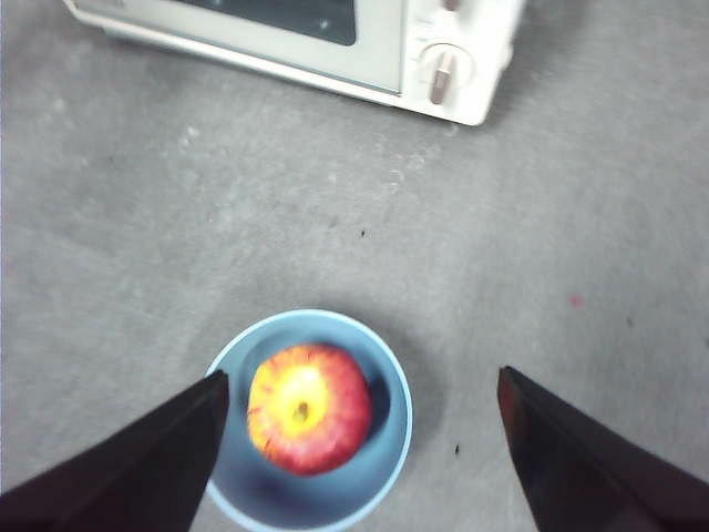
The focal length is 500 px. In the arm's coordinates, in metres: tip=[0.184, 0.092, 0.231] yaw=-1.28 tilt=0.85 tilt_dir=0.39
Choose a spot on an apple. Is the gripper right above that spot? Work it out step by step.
Apple: at (308, 416)
Spot straight below the gripper: (393, 459)
Error right in the picture: about -0.044 m
Error up in the picture: about 0.020 m
Picture right, in the arm's axes = (cos(yaw), sin(yaw)) = (cos(-1.28), sin(-1.28)) = (0.287, -0.958)
Picture up, in the arm's axes = (-sin(yaw), cos(yaw)) = (0.958, 0.287)
Move = error right * picture right + error up * picture up = -0.044 * (0.287, -0.958) + 0.020 * (0.958, 0.287) = (0.007, 0.048) m
New position = tip + move = (0.184, 0.092) + (0.007, 0.048) = (0.191, 0.140) m
Length of the move = sqrt(0.007^2 + 0.048^2) = 0.049 m
Lined up (within 0.02 m)? 0.049 >= 0.02, so no
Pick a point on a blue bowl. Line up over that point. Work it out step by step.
Blue bowl: at (267, 499)
Spot straight below the gripper: (393, 459)
Error right in the picture: about -0.072 m
Error up in the picture: about -0.019 m
Picture right, in the arm's axes = (cos(yaw), sin(yaw)) = (cos(-1.28), sin(-1.28)) = (0.287, -0.958)
Picture up, in the arm's axes = (-sin(yaw), cos(yaw)) = (0.958, 0.287)
Move = error right * picture right + error up * picture up = -0.072 * (0.287, -0.958) + (-0.019) * (0.958, 0.287) = (-0.039, 0.064) m
New position = tip + move = (0.184, 0.092) + (-0.039, 0.064) = (0.145, 0.156) m
Length of the move = sqrt((-0.039)^2 + 0.064^2) = 0.075 m
Lined up already (within 0.02 m)? 0.075 >= 0.02, so no
